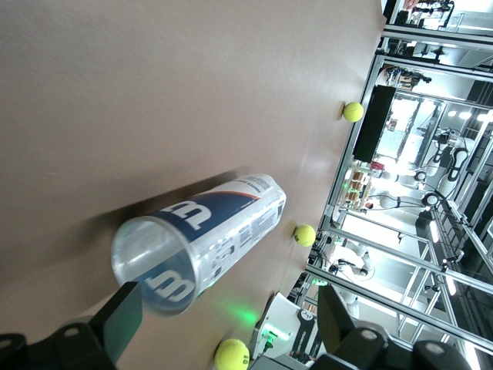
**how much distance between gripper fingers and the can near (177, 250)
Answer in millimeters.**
70 mm.

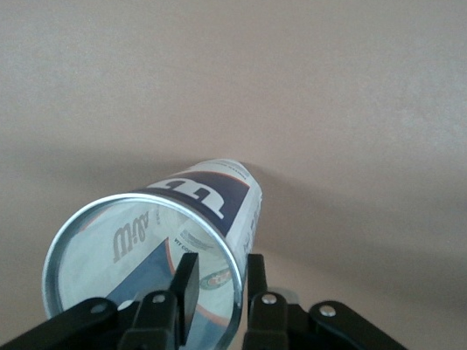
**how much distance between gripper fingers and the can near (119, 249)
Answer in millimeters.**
58 mm.

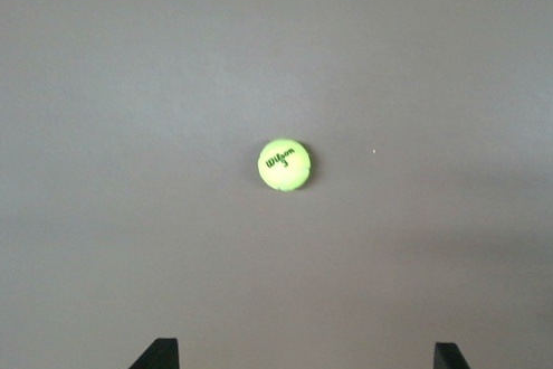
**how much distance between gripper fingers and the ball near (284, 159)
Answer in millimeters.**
417 mm.

